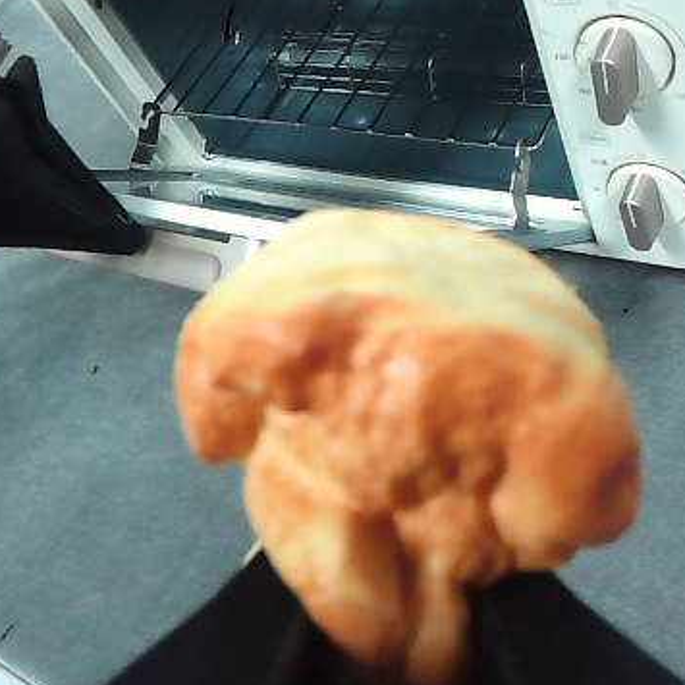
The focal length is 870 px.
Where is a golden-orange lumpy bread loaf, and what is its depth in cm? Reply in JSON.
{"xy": [415, 388], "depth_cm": 8.0}
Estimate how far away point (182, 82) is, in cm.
53.4
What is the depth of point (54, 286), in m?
0.60
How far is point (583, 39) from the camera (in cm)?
31.9
